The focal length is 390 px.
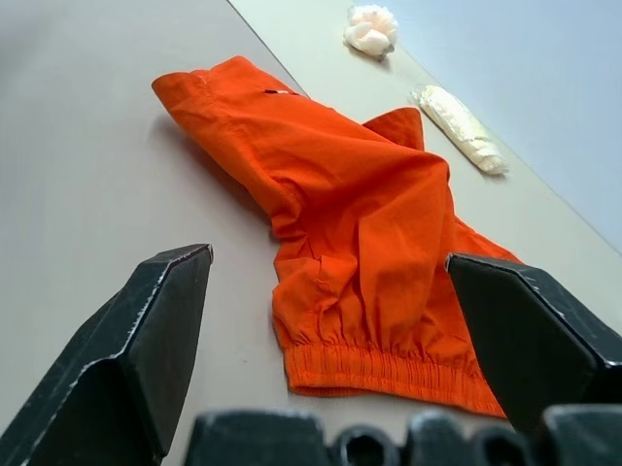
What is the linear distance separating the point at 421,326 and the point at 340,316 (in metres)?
0.05

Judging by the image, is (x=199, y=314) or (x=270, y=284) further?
(x=270, y=284)

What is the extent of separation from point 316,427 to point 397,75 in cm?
65.3

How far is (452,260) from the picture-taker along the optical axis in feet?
0.34

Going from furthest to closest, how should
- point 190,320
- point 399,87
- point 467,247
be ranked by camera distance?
point 399,87, point 467,247, point 190,320

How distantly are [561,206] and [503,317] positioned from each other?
63.0 centimetres

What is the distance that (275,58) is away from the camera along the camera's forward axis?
1.477 feet

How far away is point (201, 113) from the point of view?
0.24 m

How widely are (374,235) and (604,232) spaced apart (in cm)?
52.6

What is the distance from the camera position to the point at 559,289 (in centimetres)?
6.9

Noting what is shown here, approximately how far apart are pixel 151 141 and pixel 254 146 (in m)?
0.08

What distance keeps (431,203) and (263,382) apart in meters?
0.14

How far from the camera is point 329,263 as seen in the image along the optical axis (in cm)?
22.1

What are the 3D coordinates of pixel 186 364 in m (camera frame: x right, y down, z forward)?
(-0.025, 0.027, 0.079)

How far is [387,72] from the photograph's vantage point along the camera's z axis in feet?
2.01

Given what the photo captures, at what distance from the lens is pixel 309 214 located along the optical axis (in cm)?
25.0

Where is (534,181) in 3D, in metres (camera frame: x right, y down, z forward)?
(0.359, -0.078, 0.605)

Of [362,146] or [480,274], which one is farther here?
[362,146]

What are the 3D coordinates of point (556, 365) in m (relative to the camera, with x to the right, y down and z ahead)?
(0.042, 0.023, 0.064)

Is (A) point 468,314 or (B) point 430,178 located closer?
(A) point 468,314

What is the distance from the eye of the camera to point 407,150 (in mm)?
246

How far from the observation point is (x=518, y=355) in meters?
0.07

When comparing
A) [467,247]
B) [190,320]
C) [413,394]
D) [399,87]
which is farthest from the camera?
[399,87]
